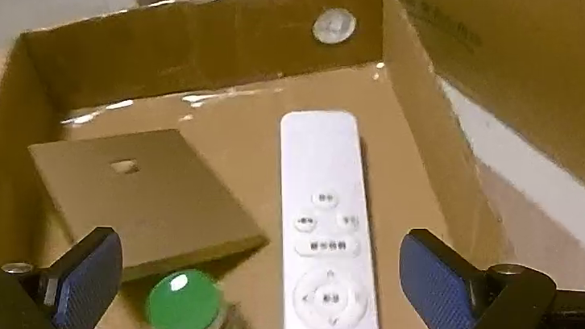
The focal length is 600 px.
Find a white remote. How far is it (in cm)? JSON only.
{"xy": [326, 238], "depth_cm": 25.9}
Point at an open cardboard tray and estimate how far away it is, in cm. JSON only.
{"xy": [198, 37], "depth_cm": 33.7}
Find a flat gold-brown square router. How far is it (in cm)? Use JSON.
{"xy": [143, 198], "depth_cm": 27.4}
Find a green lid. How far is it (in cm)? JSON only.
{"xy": [185, 304], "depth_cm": 22.7}
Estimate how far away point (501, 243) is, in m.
0.199
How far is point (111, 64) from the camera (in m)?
0.344
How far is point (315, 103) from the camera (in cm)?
34.3
